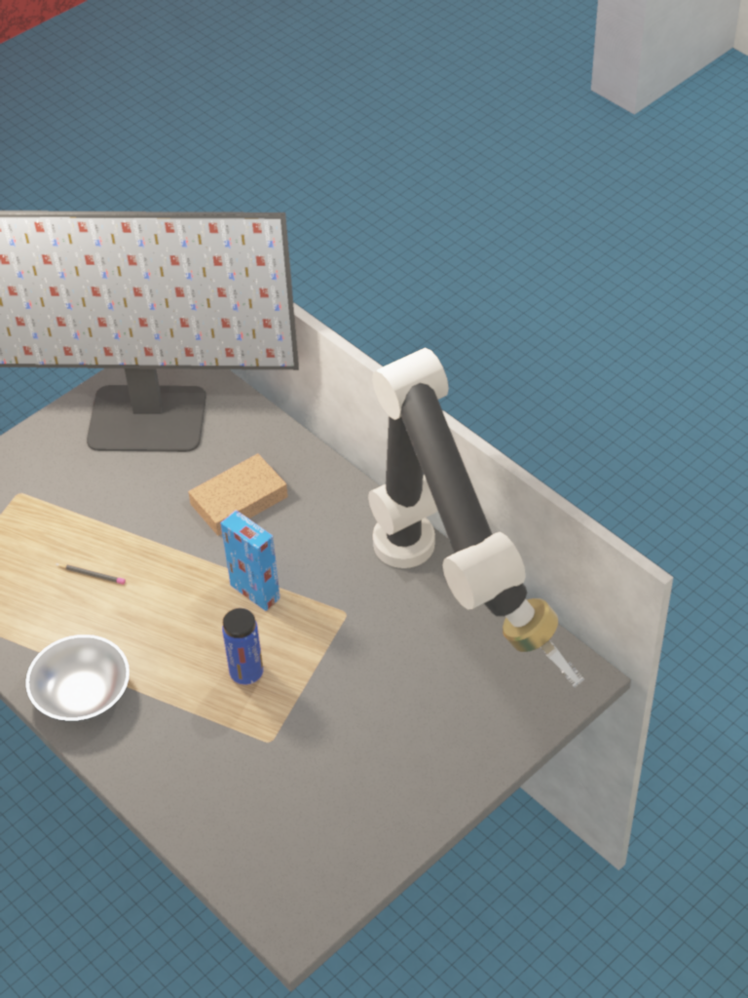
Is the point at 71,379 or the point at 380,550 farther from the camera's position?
the point at 71,379

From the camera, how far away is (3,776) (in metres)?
3.729

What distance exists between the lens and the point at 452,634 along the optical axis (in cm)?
305.1

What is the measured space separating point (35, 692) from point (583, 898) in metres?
1.230

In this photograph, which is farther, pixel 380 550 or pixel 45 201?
pixel 45 201

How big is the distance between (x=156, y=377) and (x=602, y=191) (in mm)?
1992

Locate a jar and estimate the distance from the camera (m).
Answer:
(243,646), 2.904 m

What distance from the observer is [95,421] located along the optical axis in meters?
3.392

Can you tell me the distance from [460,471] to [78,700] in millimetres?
803

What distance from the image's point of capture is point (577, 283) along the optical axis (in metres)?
4.665

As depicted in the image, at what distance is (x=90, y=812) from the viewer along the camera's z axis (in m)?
3.666

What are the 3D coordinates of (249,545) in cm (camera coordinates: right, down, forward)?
(-21.2, 7.9, 297.1)

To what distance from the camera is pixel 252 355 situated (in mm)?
3249

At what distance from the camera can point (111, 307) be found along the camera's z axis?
10.401ft

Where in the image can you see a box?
[250, 560]

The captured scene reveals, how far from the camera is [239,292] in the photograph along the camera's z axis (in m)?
3.129

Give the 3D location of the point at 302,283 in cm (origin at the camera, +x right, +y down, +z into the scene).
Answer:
(-19.3, -58.2, 469.7)

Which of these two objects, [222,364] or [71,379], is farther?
[71,379]

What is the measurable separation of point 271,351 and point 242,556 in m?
0.435
